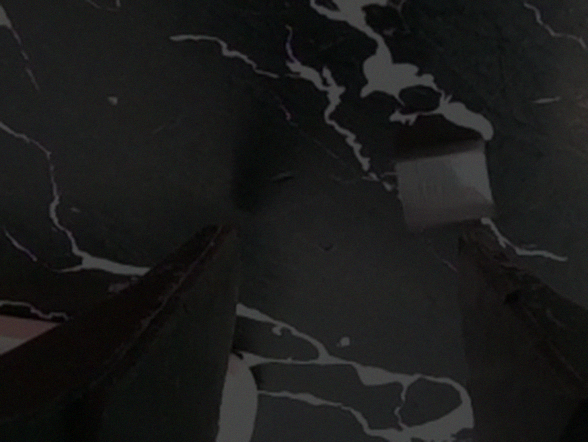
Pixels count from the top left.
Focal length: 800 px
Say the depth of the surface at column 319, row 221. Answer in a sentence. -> The depth at the surface at column 319, row 221 is 15.9 centimetres.
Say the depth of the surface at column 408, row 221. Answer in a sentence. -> The depth at the surface at column 408, row 221 is 15.6 centimetres.
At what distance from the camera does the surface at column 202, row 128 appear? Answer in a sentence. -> Looking through the camera, the surface at column 202, row 128 is about 15.1 centimetres away.
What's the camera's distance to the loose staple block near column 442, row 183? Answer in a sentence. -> The camera's distance to the loose staple block near column 442, row 183 comes out to 15.0 centimetres.
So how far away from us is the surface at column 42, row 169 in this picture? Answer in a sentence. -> The surface at column 42, row 169 has a depth from the camera of 16.2 centimetres.
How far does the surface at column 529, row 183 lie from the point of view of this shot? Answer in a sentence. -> In camera coordinates, the surface at column 529, row 183 has a depth of 14.7 centimetres.
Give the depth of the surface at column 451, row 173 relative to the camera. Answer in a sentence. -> The surface at column 451, row 173 appears at a camera distance of 14.8 centimetres.
